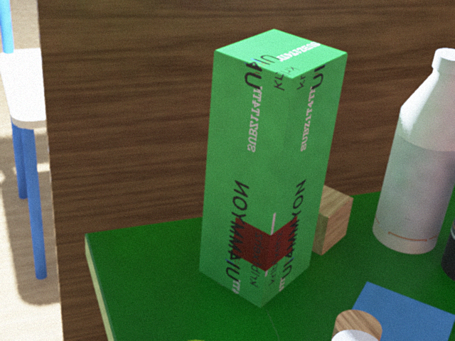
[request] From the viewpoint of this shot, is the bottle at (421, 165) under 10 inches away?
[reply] No
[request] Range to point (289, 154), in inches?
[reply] 19.4 inches, roughly.
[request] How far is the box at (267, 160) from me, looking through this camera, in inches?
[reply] Roughly 19.4 inches from the viewpoint.
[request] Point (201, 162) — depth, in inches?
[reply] It's roughly 36.9 inches from the lens.
